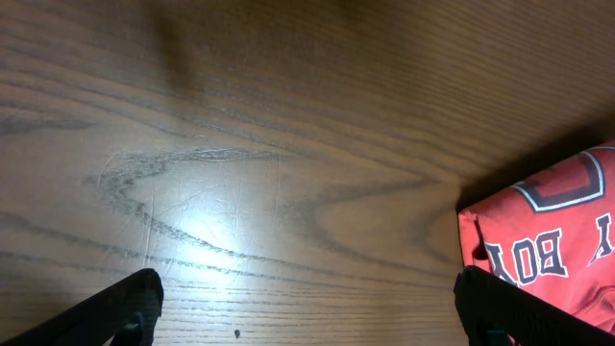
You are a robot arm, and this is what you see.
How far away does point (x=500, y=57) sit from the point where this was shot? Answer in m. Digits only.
0.215
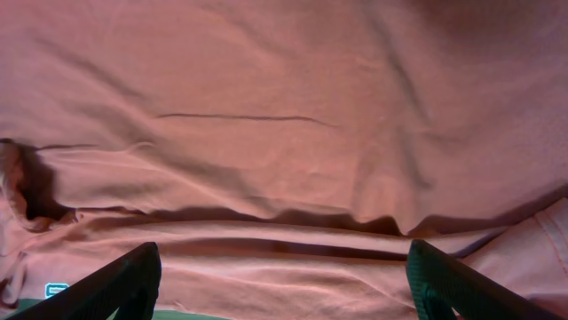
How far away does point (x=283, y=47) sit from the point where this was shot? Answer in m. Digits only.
0.182
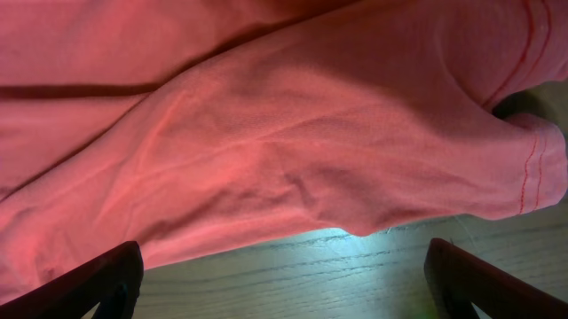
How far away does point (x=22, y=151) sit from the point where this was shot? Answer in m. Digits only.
0.241
